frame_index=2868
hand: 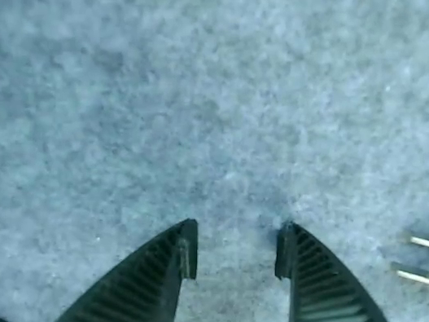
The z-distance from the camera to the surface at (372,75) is 98 mm.
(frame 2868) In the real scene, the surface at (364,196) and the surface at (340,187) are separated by 8 mm, point to point.
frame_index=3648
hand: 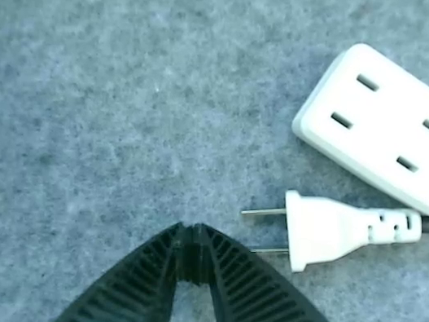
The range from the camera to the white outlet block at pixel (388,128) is 99 mm.
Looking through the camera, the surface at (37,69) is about 124 mm away.
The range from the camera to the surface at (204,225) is 117 mm.
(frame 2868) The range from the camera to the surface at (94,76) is 101 mm.
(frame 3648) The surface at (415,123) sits 99 mm from the camera.
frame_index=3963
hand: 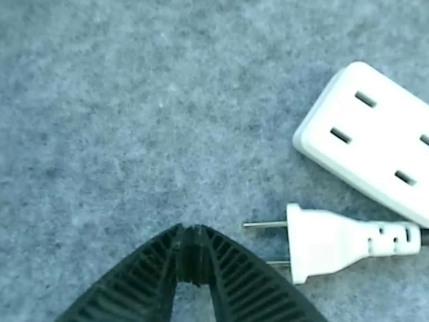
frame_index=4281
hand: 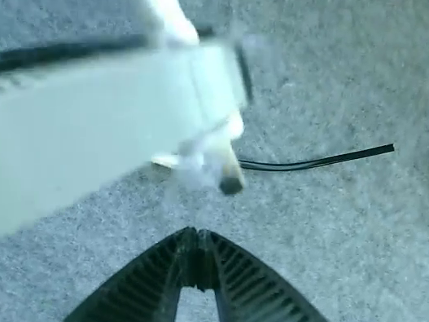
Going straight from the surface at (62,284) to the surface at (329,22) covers 259 mm.
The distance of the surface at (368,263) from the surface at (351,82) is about 136 mm.
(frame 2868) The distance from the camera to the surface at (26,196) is 115 mm.
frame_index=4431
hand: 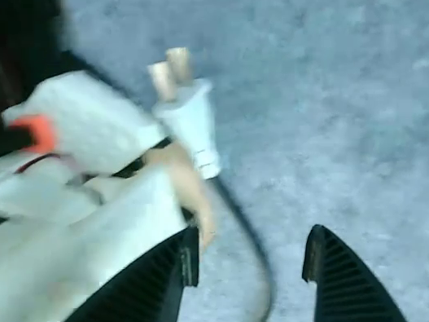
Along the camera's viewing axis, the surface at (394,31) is 108 mm out.
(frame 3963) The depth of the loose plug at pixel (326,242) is 108 mm.
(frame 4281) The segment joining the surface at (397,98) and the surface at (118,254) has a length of 234 mm.
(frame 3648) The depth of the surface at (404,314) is 116 mm.
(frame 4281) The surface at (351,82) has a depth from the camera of 274 mm.
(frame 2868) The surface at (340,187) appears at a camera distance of 110 mm.
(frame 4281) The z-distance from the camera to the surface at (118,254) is 242 mm.
